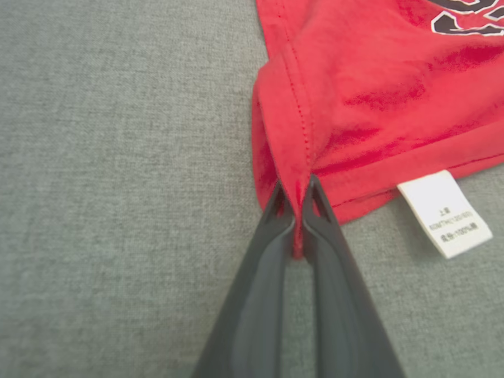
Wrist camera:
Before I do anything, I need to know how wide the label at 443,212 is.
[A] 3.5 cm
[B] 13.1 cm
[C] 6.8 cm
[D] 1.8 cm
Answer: A
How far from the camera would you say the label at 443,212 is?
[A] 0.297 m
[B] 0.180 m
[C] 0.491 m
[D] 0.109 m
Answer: D
